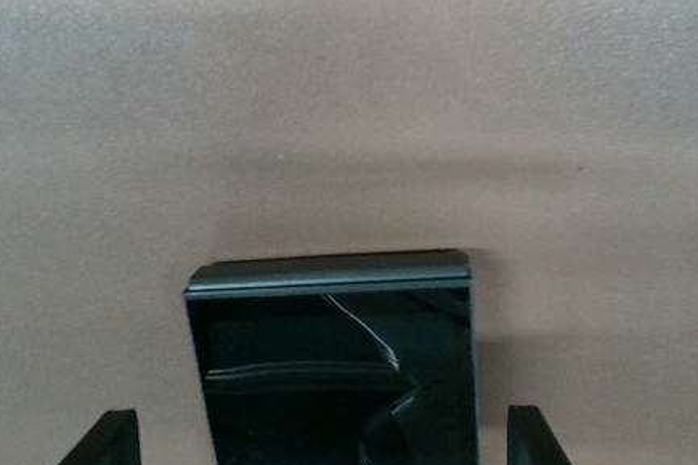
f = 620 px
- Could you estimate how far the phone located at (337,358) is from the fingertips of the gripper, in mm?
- 22 mm
